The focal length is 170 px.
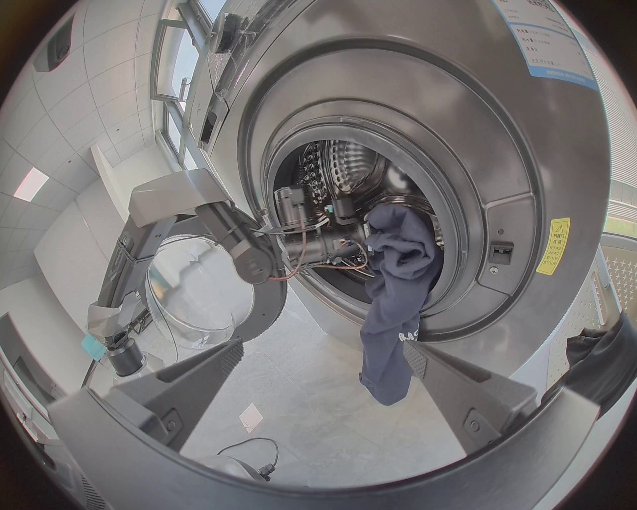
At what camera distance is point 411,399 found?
35.0cm

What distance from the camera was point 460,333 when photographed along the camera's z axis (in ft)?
0.624

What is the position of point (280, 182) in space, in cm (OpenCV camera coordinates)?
(-6.3, -12.1, 27.2)

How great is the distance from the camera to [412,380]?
1.290 ft

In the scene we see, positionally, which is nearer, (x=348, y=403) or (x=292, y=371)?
(x=348, y=403)

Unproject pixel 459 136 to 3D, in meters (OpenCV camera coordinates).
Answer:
(0.099, -0.084, 0.085)

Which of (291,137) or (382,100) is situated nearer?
(382,100)

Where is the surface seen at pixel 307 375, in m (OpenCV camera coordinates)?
(-0.039, 0.439, 0.547)

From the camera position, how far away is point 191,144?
186.0 centimetres

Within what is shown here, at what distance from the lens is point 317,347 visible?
0.634 meters

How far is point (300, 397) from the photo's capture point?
19.14 inches

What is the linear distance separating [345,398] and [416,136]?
627 millimetres

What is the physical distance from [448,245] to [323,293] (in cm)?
31.8

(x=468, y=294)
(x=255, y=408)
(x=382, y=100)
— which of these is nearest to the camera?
(x=382, y=100)

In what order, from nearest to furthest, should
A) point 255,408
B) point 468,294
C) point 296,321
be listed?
1. point 468,294
2. point 255,408
3. point 296,321

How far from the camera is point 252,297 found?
1.362ft

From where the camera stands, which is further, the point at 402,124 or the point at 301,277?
the point at 301,277

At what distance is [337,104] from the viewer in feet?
0.411

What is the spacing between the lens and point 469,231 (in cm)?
12.2

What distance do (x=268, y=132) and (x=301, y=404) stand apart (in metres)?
0.716

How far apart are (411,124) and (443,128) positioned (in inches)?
0.97

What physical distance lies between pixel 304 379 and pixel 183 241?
1.907ft

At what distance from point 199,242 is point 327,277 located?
296 millimetres
